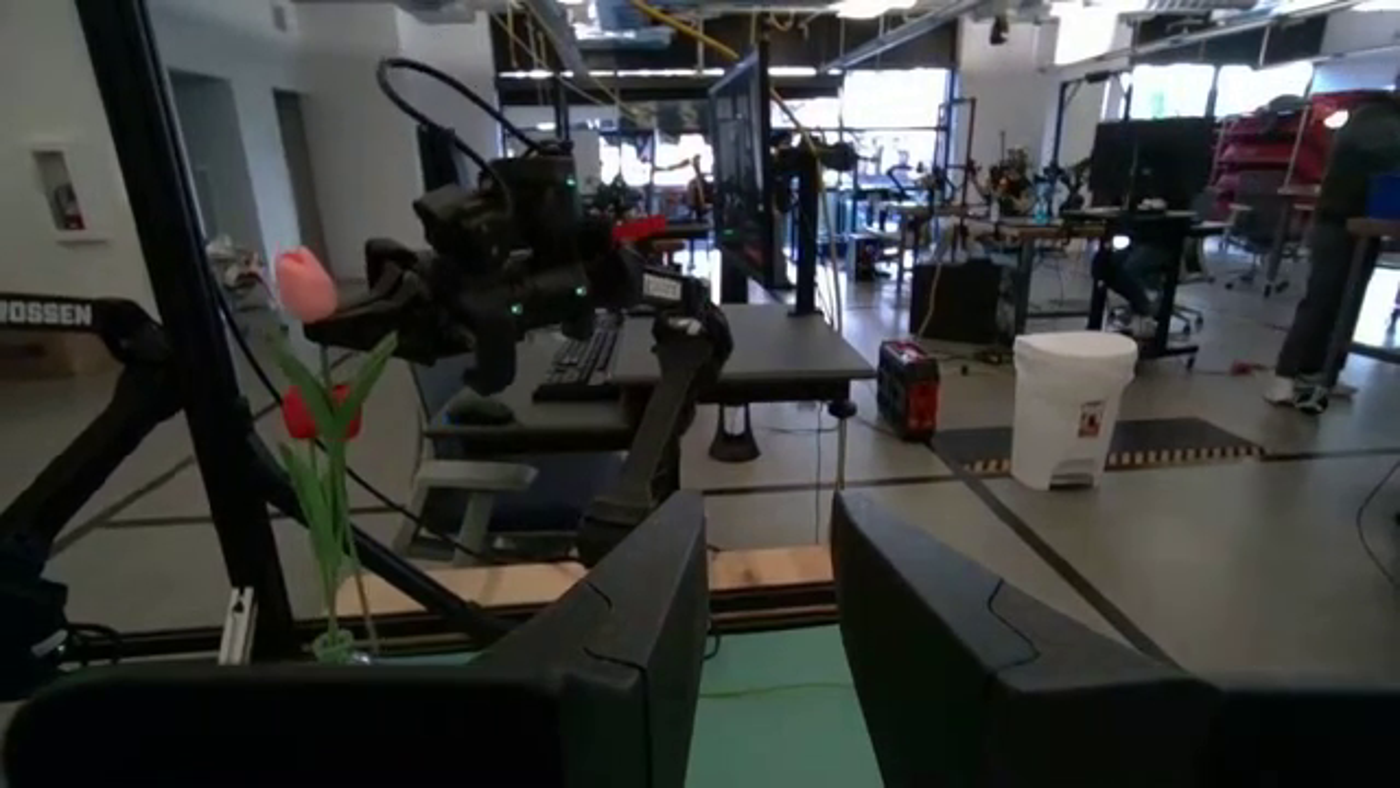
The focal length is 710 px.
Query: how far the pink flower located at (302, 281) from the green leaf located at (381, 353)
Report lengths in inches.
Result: 2.5 in.
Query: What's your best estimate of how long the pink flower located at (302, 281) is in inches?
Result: 1.7 in.
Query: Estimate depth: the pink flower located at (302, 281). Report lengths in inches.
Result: 17.1 in.
